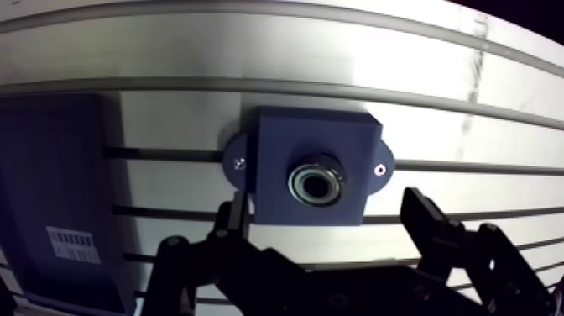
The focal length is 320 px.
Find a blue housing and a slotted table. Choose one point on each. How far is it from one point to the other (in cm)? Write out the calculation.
Blue housing: pixel (277, 143), depth ≈ 18.9 cm
Slotted table: pixel (335, 51), depth ≈ 18.9 cm
Offset in the image plane ≈ 6.8 cm
Depth offset = 18.9 − 18.9 = 0.0 cm
Distance = √(offset in the image plane² + depth offset²) = √(6.8² + 0.0²) = 6.8 cm
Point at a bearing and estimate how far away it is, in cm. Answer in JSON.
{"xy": [316, 182], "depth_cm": 19.6}
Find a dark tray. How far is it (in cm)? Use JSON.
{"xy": [50, 168], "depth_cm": 20.8}
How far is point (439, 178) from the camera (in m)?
0.23
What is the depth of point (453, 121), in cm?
21.2
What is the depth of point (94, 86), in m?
0.20
